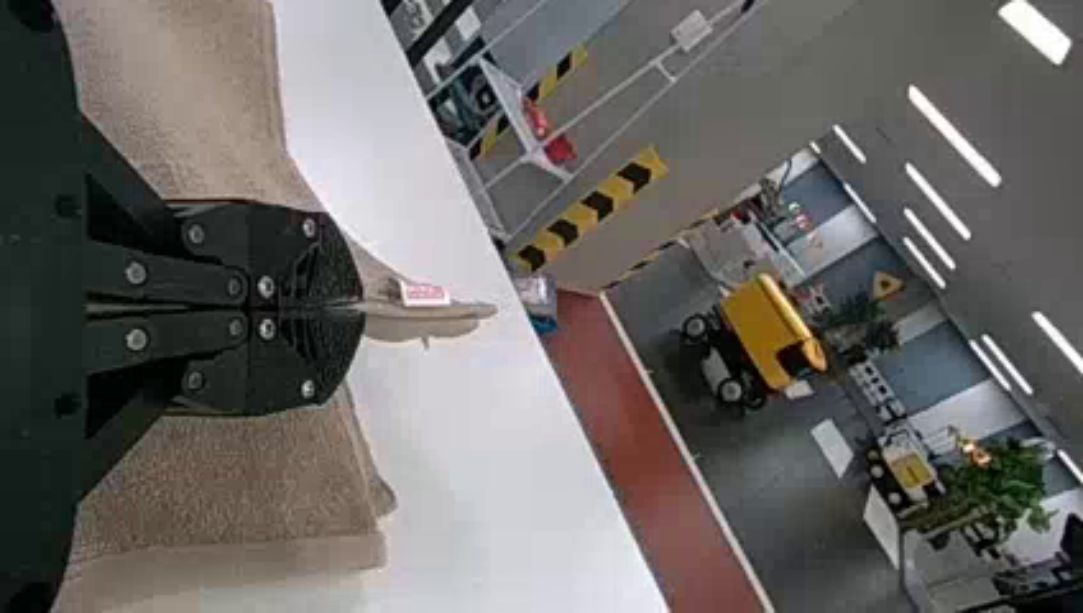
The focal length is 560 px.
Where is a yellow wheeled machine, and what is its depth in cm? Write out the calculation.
Position in the image: (754, 338)
Endpoints: (726, 297), (780, 390)
Apparent size = sqrt((780 - 726)^2 + (390 - 297)^2) = 108 px
Actual size ≈ 74.0 cm
Depth = focal length * actual size / apparent size = 560 * 74.0 / 108 = 383.7 cm
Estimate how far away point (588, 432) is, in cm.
225.0
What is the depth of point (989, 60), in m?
3.835
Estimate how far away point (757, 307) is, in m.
3.878
